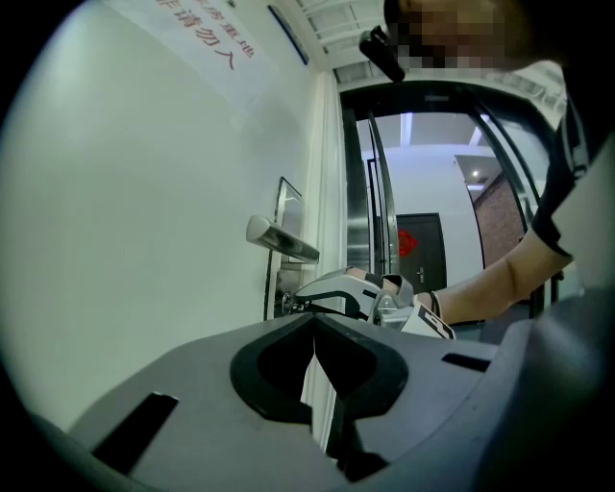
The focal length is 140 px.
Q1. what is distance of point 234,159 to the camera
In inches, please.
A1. Depth: 5.8 inches.

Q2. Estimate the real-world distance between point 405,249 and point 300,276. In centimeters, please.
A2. They're about 438.0 centimeters apart.

